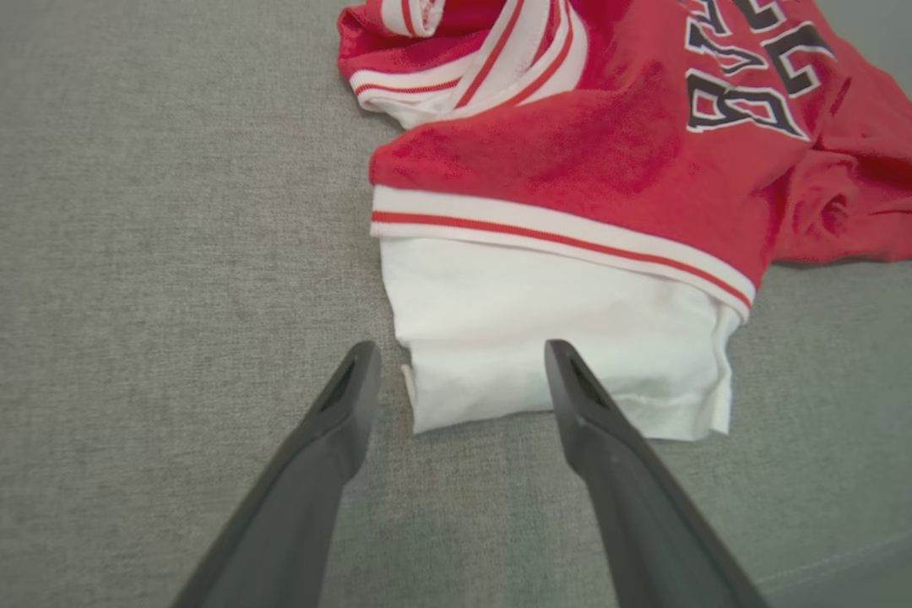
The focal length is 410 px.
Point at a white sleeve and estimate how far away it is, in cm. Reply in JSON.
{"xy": [557, 321], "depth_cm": 15.0}
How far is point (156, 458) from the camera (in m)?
0.118
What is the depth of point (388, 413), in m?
0.135
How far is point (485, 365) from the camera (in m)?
0.137
